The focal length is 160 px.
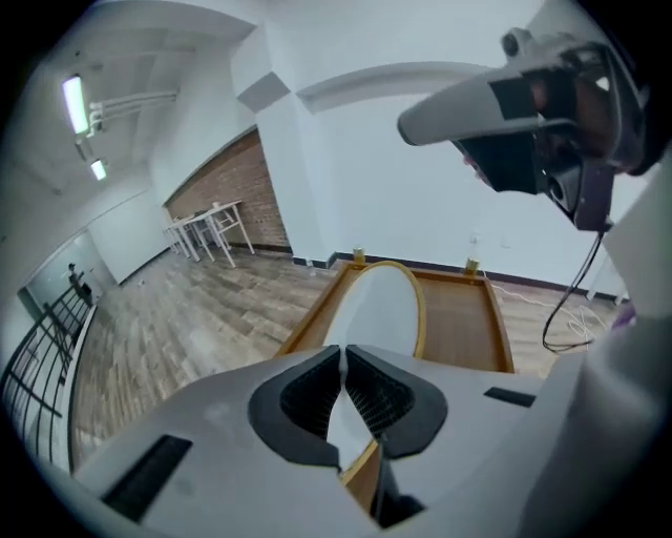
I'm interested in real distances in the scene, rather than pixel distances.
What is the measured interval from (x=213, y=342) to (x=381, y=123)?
77.19 inches

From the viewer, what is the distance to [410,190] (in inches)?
40.34

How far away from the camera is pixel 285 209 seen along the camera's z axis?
133.4cm

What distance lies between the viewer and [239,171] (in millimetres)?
1513

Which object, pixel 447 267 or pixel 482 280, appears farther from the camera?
pixel 447 267

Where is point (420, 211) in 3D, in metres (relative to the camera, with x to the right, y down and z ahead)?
(0.608, -0.421, 1.075)

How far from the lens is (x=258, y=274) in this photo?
63.60 inches

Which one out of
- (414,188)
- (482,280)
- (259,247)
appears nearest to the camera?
(482,280)

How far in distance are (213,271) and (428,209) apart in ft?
8.353

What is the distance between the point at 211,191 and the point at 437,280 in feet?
9.669

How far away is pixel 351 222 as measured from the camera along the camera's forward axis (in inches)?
54.11

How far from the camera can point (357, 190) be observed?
119.0 cm

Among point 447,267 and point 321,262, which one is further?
point 321,262

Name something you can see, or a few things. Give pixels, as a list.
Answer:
- white slipper (383, 310)

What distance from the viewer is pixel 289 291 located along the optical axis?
1320 millimetres

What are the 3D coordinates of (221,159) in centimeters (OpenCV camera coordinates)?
(-148.2, -137.1, 149.0)

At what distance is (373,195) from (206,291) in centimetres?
197.9

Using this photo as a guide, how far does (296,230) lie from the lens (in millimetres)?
1421
